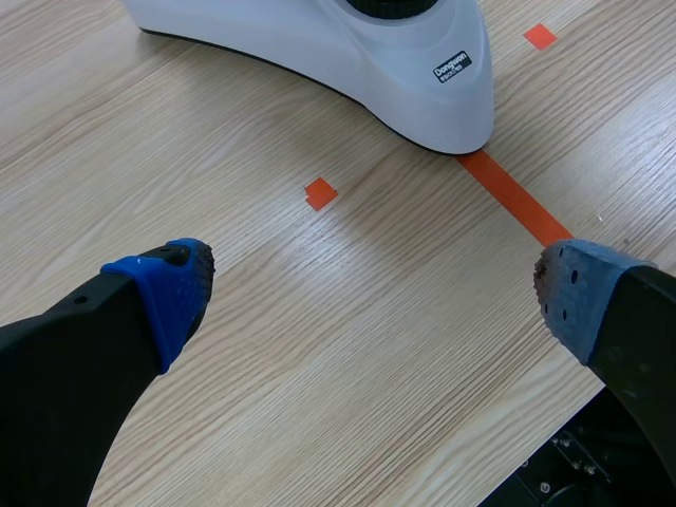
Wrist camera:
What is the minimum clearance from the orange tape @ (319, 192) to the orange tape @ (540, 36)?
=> 0.197 m
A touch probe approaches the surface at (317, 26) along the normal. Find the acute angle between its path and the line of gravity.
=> 46°
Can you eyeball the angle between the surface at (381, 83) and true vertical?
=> 14°
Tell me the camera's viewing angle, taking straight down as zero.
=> 19°
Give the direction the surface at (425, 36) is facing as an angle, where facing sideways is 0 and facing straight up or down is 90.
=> 57°
